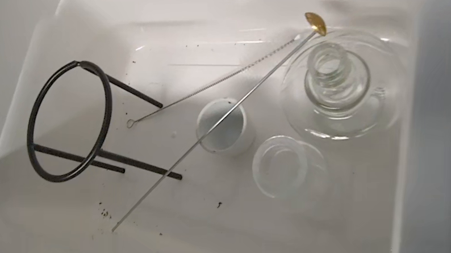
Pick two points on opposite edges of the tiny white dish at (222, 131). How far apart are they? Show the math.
Physical span: about 4.2 cm
Edge pixels: (197, 136), (246, 119)
Apparent span = sqrt((246 - 197)^2 + (136 - 119)^2) = 52 px
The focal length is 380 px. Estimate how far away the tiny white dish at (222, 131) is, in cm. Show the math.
Distance from the camera = focal length * physical span / apparent span = 380 * 4.2 / 52 = 30.7 cm
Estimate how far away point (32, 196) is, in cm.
33.4
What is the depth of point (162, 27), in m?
0.389
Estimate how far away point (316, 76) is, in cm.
24.1
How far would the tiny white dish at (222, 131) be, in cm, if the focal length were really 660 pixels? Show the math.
Distance from the camera = focal length * physical span / apparent span = 660 * 4.2 / 52 = 53.3 cm
